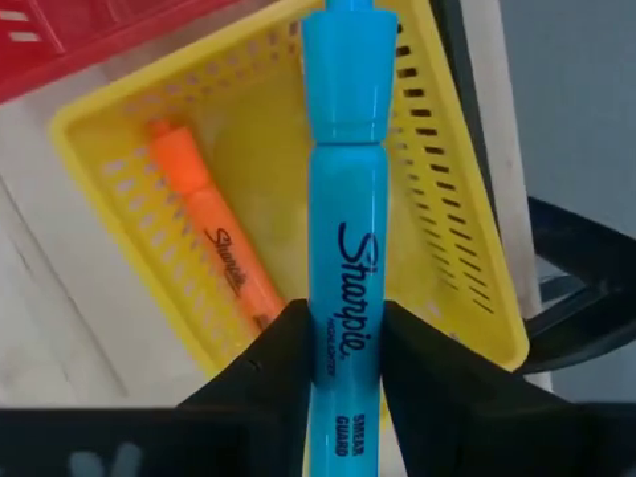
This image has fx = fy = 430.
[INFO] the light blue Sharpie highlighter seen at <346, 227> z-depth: 0.09 m
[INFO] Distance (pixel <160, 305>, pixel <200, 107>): 0.08 m
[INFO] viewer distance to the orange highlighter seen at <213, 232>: 0.17 m
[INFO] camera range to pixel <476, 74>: 0.18 m
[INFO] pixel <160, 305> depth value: 0.14 m
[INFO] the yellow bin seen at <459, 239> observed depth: 0.17 m
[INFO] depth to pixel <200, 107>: 0.17 m
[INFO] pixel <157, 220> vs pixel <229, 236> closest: Pixel <157, 220>
